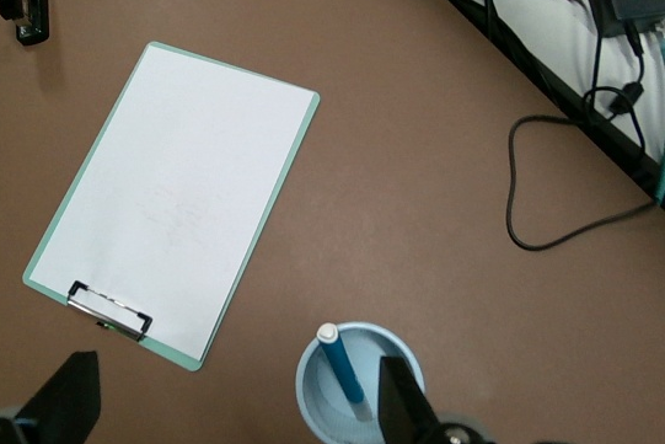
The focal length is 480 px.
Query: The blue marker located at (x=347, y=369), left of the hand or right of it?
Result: right
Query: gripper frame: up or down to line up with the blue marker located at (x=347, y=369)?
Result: down
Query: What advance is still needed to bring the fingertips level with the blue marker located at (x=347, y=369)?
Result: 180 millimetres
